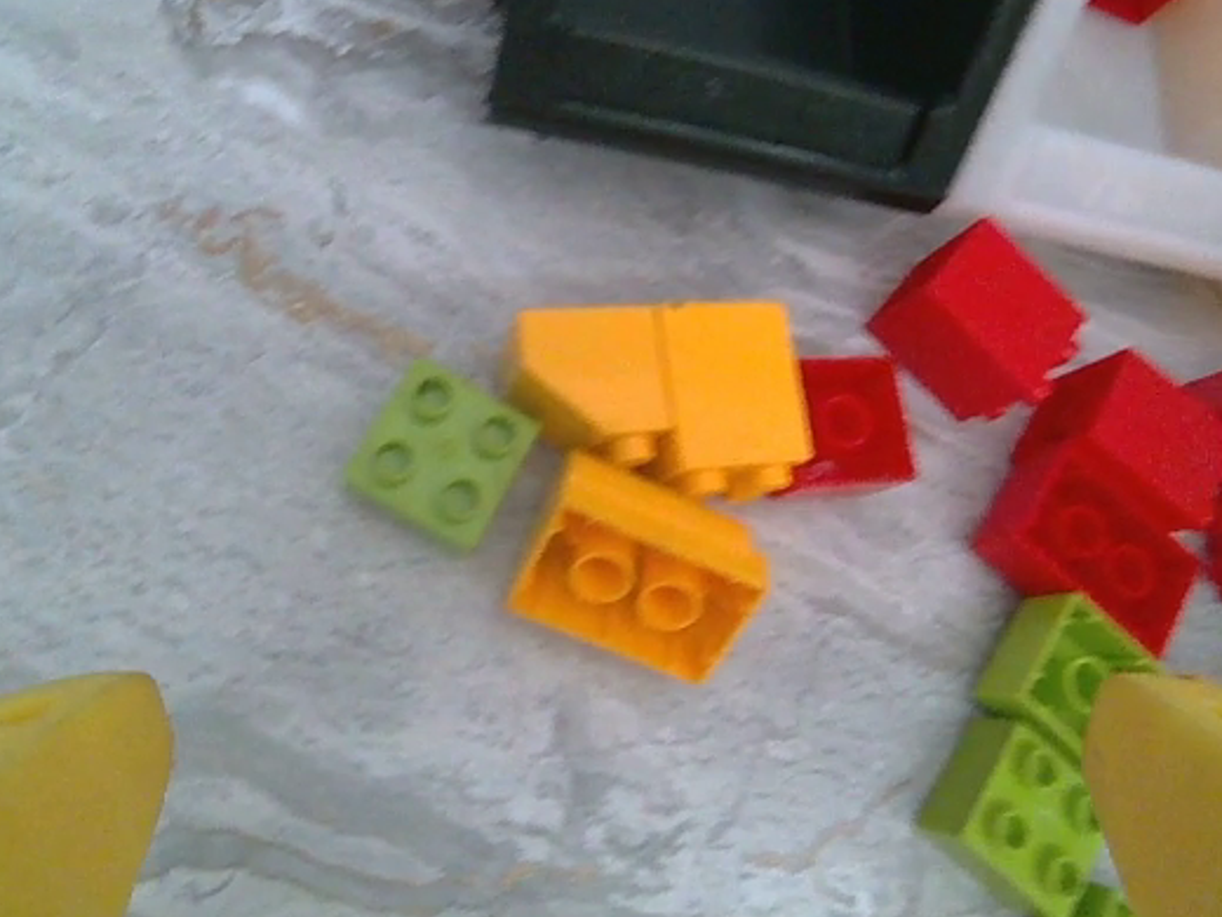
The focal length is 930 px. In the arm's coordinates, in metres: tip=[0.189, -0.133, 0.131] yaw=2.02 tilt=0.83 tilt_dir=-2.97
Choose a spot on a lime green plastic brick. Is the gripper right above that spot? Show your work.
Lime green plastic brick: at (442, 450)
Where the gripper would land: (467, 717)
Error right in the picture ≈ -0.011 m
Error up in the picture ≈ 0.054 m
Picture right, in the arm's axes = (cos(yaw), sin(yaw)) = (cos(2.02), sin(2.02)) = (-0.434, 0.901)
Picture up, in the arm's axes = (-sin(yaw), cos(yaw)) = (-0.901, -0.434)
Move = error right × picture right + error up × picture up = -0.011 × (-0.434, 0.901) + 0.054 × (-0.901, -0.434) = (-0.044, -0.033) m
Goal = tip + move = (0.189, -0.133) + (-0.044, -0.033) = (0.145, -0.166) m
Length of the move = √((-0.044)² + (-0.033)²) = 0.055 m
Lined up (within 0.02 m)? 0.055 ≥ 0.02, so no
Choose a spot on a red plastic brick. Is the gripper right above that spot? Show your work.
Red plastic brick: at (981, 325)
Where the gripper would land: (467, 717)
Error right in the picture ≈ 0.118 m
Error up in the picture ≈ 0.093 m
Picture right, in the arm's axes = (cos(yaw), sin(yaw)) = (cos(2.02), sin(2.02)) = (-0.434, 0.901)
Picture up, in the arm's axes = (-sin(yaw), cos(yaw)) = (-0.901, -0.434)
Move = error right × picture right + error up × picture up = 0.118 × (-0.434, 0.901) + 0.093 × (-0.901, -0.434) = (-0.135, 0.066) m
Goal = tip + move = (0.189, -0.133) + (-0.135, 0.066) = (0.054, -0.067) m
Length of the move = √((-0.135)² + 0.066²) = 0.150 m
Lined up (within 0.02 m)? 0.150 ≥ 0.02, so no
